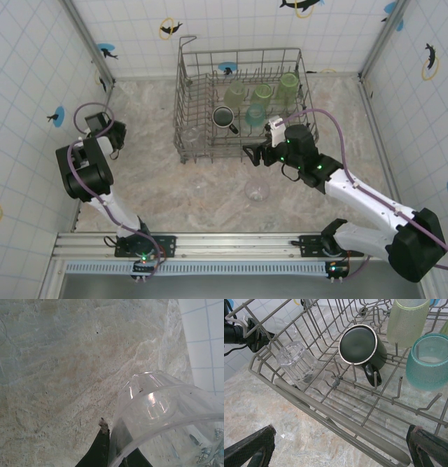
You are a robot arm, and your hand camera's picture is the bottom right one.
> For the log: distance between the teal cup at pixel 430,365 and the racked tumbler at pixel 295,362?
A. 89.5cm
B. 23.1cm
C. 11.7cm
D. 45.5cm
B
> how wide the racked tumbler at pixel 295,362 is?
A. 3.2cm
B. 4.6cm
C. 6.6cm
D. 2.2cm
C
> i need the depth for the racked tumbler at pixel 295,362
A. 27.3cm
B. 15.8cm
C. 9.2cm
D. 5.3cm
A
